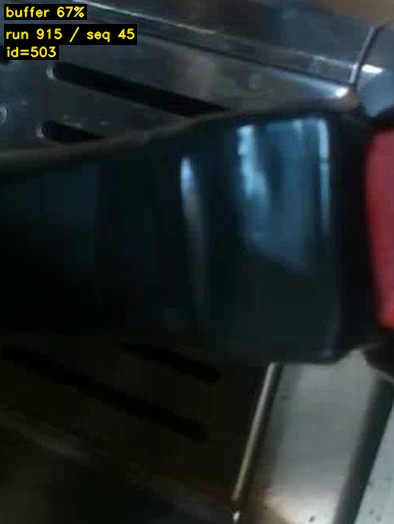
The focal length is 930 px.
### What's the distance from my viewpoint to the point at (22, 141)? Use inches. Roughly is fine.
~10 inches

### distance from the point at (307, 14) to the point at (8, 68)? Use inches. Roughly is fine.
~3 inches

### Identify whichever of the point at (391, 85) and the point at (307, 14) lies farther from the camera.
the point at (307, 14)

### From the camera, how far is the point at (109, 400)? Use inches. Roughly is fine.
~10 inches

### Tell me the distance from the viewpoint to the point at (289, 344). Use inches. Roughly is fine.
~4 inches

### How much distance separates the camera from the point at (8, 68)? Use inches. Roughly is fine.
~10 inches

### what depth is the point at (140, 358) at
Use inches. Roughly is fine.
~10 inches

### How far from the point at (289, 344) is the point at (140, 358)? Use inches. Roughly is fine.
~6 inches

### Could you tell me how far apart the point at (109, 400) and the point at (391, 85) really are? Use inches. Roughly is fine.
~6 inches

